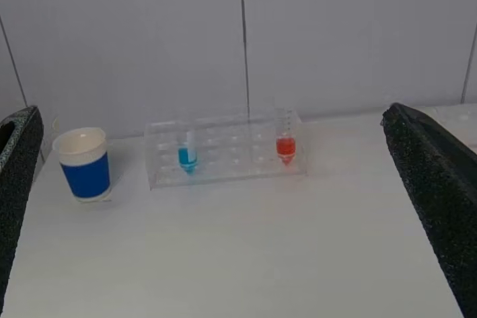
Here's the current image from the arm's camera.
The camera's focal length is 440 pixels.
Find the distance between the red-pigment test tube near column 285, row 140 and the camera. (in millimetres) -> 636
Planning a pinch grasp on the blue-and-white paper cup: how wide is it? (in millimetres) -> 66
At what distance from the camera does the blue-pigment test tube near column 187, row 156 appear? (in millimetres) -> 652
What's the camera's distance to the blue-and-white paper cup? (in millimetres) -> 606
